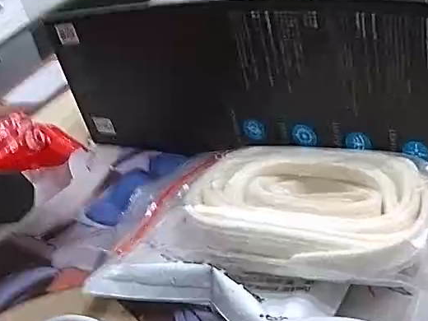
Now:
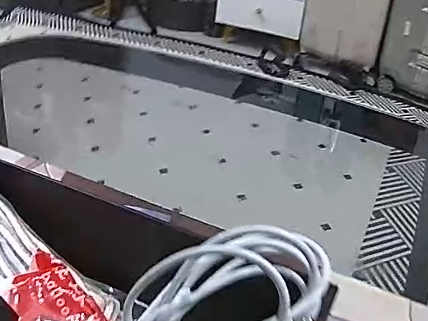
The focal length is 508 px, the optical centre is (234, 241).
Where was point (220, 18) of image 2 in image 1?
out of view
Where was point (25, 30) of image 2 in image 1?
hidden
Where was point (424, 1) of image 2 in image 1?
out of view
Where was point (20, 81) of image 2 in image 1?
out of view
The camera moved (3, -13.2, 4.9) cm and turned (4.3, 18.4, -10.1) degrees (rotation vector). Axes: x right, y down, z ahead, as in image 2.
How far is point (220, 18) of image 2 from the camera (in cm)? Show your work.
Match in image 1: out of view, so can't triangulate
Depth by eye ≈ 187.4 cm
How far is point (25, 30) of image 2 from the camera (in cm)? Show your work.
Match in image 1: hidden, so can't triangulate
Depth by eye ≈ 191.8 cm
